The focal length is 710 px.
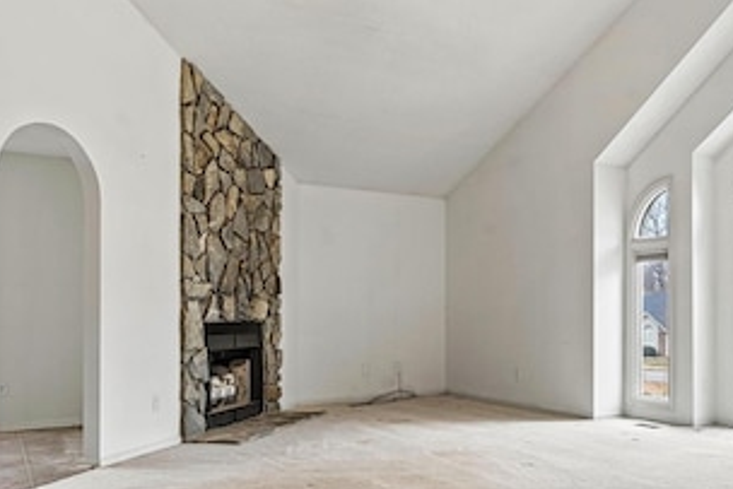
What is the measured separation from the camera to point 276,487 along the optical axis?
4231 millimetres

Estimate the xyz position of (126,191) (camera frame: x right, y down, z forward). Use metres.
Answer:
(-1.55, -0.32, 5.32)

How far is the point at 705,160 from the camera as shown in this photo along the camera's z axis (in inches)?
231

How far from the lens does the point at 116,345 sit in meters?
5.17

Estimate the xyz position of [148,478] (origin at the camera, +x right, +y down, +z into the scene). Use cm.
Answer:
(-129, 145, 460)

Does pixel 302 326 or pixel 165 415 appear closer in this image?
pixel 165 415

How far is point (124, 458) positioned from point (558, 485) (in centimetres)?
297

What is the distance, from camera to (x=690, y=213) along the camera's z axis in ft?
19.0

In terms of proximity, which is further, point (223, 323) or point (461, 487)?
point (223, 323)

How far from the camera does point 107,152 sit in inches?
204

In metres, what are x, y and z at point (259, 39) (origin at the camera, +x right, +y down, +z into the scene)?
(-0.76, -1.55, 6.01)

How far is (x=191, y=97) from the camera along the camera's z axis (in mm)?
6129

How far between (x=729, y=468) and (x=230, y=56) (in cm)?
484

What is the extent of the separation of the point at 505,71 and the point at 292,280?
3.09m

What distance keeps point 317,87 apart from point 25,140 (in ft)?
7.70

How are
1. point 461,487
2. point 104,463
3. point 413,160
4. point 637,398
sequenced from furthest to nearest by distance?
point 413,160 > point 637,398 > point 104,463 > point 461,487

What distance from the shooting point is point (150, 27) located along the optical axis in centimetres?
575

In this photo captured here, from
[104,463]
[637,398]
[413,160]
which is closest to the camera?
[104,463]

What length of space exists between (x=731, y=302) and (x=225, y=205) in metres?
4.42

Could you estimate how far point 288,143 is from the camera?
7.36m

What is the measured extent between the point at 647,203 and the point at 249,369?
161 inches

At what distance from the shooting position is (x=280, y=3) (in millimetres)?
5668
